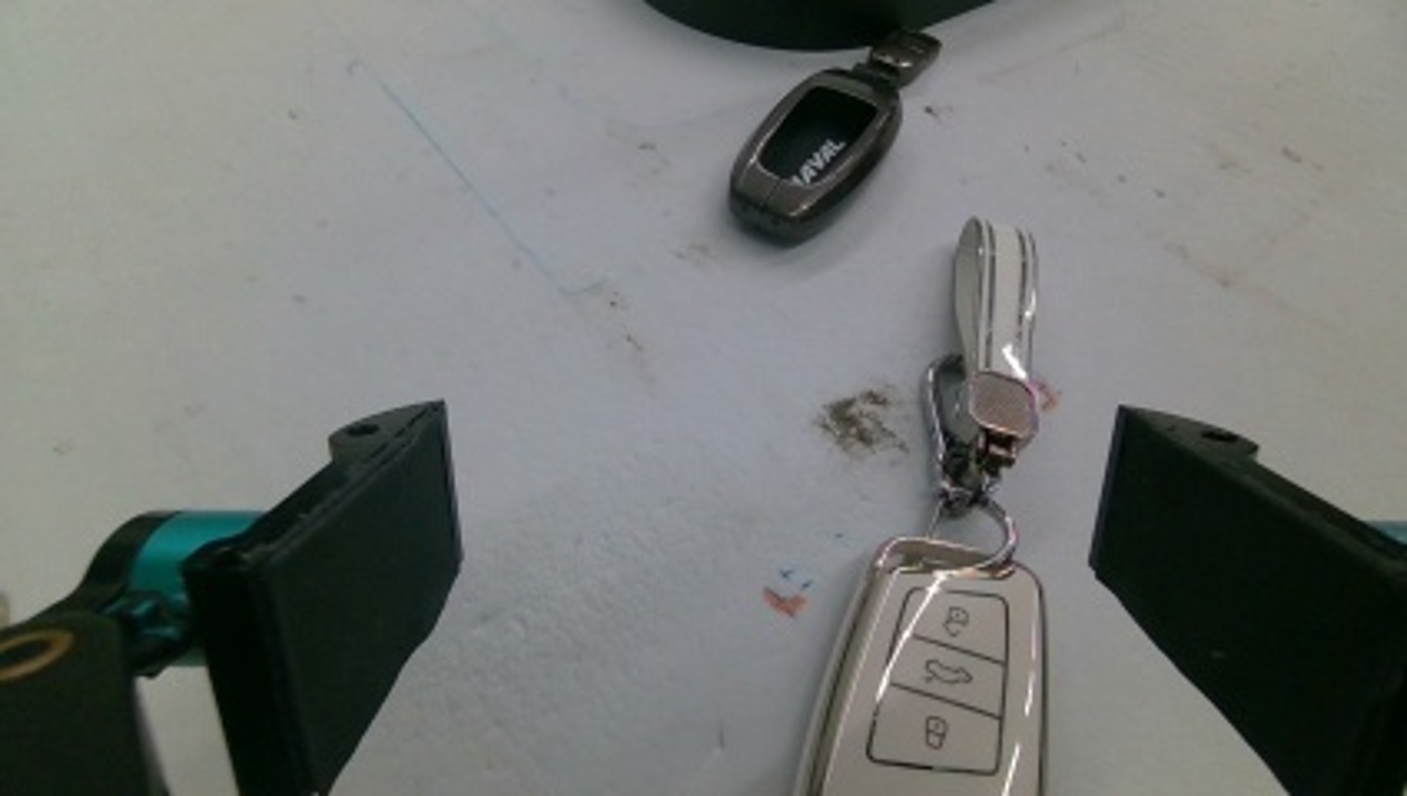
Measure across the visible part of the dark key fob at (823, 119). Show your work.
Physical span ≈ 3.8 cm
Opposite edges: (789, 92), (879, 162)
Apparent span = sqrt((879 - 789)^2 + (162 - 92)^2) = 114 px
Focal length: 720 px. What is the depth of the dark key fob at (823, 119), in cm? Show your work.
Depth = focal length * physical span / apparent span = 720 * 3.8 / 114 = 24.0 cm
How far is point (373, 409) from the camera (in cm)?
17.5
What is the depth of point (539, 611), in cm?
14.9
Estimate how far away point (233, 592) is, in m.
0.06
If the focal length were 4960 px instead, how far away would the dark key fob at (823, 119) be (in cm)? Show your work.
Depth = focal length * physical span / apparent span = 4960 * 3.8 / 114 = 165.3 cm
